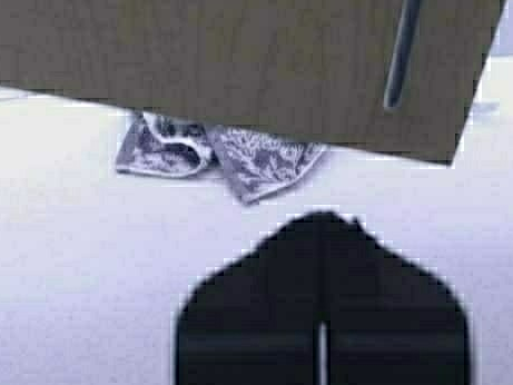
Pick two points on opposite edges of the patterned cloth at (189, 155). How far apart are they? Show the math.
Actual size ≈ 17.6 cm
Endpoints: (123, 142), (301, 177)
Apparent size = √((301 - 123)² + (177 - 142)²) = 181 px
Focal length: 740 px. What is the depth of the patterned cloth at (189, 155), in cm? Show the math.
Distance from the camera = focal length · actual size / apparent size = 740 · 17.6 / 181 = 72.0 cm
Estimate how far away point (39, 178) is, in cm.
71.1
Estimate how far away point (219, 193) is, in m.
0.716
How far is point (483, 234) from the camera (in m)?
0.725
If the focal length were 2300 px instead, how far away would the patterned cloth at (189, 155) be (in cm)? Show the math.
Distance from the camera = focal length · actual size / apparent size = 2300 · 17.6 / 181 = 223.6 cm
